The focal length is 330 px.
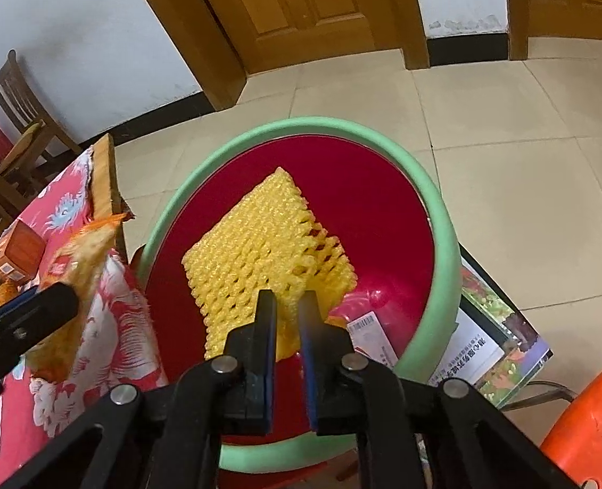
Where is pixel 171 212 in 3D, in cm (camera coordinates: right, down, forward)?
(-11.5, -2.8, 27.5)

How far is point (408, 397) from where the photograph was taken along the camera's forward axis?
7.2 centimetres

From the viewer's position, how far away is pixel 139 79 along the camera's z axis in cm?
129.0

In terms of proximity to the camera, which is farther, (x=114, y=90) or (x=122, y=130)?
(x=122, y=130)

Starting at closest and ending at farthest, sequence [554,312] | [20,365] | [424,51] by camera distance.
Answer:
[20,365] → [554,312] → [424,51]

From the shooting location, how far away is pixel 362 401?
0.223 ft

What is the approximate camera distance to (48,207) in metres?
0.330

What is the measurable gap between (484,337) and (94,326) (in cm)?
38.6

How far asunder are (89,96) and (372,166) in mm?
1806

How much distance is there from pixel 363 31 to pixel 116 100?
4.216ft

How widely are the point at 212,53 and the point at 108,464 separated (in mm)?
1521

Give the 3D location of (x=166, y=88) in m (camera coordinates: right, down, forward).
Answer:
(-0.639, -0.739, 1.342)

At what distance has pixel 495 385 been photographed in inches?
11.89

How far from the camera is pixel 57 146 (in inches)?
64.65

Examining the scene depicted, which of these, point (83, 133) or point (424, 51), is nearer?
point (424, 51)

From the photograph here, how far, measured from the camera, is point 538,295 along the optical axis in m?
0.572

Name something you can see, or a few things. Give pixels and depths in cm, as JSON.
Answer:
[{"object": "worktop", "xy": [116, 290], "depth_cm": 19.4}, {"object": "green-rimmed bin", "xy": [433, 231], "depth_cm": 16.1}]

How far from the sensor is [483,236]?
0.694 meters
